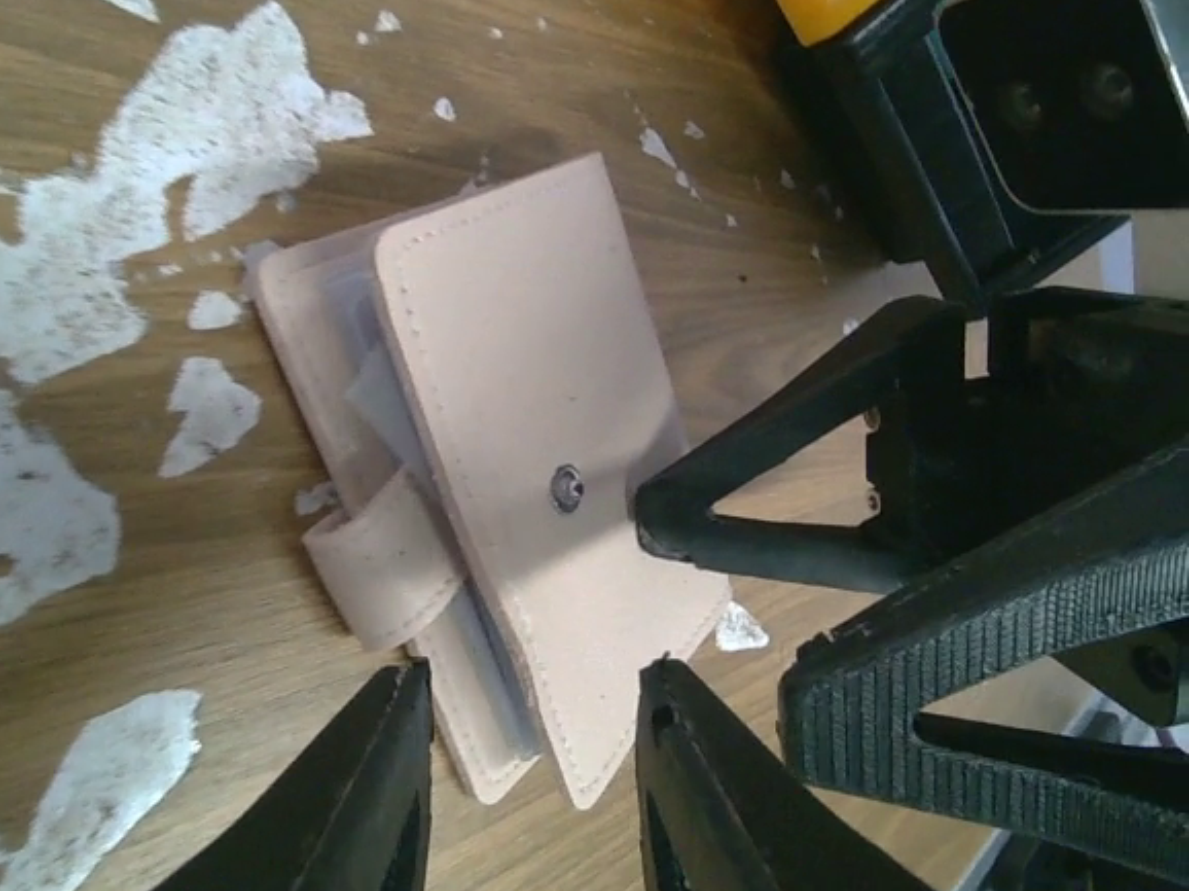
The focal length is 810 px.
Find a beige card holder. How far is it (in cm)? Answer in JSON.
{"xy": [470, 352], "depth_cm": 12.7}
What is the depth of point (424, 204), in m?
0.15
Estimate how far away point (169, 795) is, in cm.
11.2
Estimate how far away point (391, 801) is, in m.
0.08
